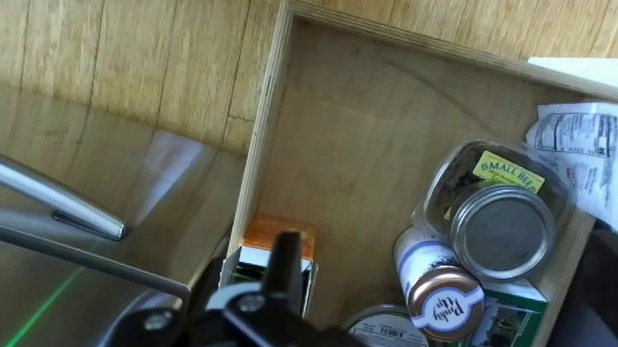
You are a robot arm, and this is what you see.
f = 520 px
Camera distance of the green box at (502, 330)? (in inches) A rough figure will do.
20 inches
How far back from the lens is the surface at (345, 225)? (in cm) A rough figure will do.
58 centimeters
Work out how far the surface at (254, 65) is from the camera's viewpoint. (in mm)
1076 millimeters
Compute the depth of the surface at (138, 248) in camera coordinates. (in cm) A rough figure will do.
56 centimeters
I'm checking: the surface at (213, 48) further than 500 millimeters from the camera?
yep
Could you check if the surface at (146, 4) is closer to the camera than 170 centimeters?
yep
